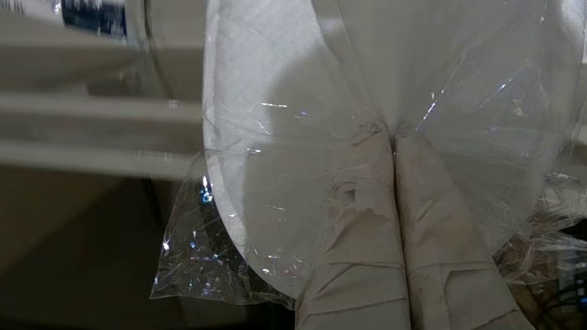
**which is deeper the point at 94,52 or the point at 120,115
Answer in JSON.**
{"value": "point at 94,52"}

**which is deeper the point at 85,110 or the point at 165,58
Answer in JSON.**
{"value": "point at 165,58"}

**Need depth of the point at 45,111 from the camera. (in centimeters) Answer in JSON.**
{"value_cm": 39.9}

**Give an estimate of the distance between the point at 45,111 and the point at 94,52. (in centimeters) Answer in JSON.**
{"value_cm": 18.2}

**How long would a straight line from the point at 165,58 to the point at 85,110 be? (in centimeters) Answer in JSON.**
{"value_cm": 16.5}

